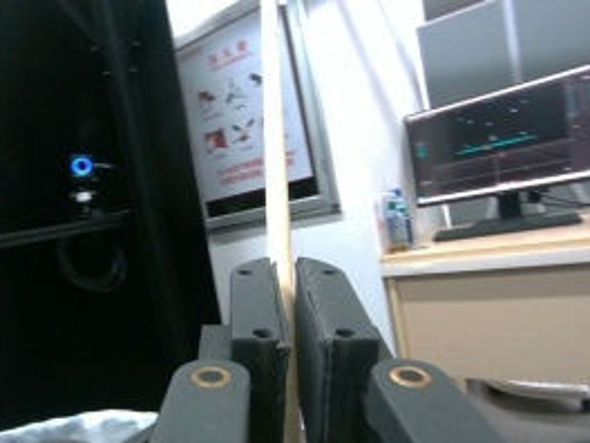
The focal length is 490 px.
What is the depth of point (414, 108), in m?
1.910
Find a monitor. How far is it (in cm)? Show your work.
Pixel: (508, 142)
Edge pixels: (493, 91), (521, 190)
Size in the image = √((521 − 493)² + (190 − 91)²) = 103 px
Actual size ≈ 34.3 cm
Distance from the camera = focal length × actual size ÷ size in the image = 490 × 34.3 ÷ 103 = 163.2 cm
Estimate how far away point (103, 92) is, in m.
1.727
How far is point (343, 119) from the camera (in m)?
1.548
